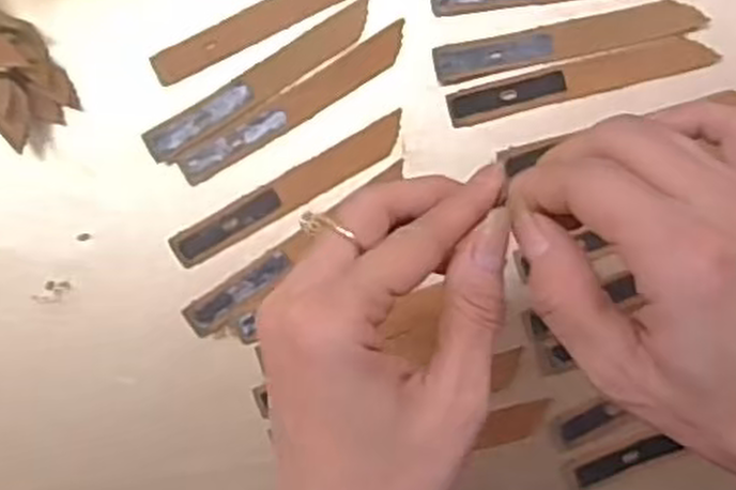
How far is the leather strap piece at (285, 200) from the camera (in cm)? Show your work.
Opposite edges: (175, 257), (399, 131)
Real size ≈ 12.4 cm
Size in the image = √((399 - 175)² + (257 - 131)²) = 257 px
Focal length ≈ 860 px
Depth = focal length × real size / size in the image = 860 × 12.4 / 257 = 41.5 cm
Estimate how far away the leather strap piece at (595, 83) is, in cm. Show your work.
Opposite edges: (448, 115), (711, 49)
Real size ≈ 12.7 cm
Size in the image = √((711 - 448)² + (115 - 49)²) = 271 px
Depth = focal length × real size / size in the image = 860 × 12.7 / 271 = 40.3 cm
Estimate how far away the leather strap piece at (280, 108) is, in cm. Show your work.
Opposite edges: (184, 177), (403, 38)
Real size ≈ 12.5 cm
Size in the image = √((403 - 184)² + (177 - 38)²) = 259 px
Depth = focal length × real size / size in the image = 860 × 12.5 / 259 = 41.5 cm
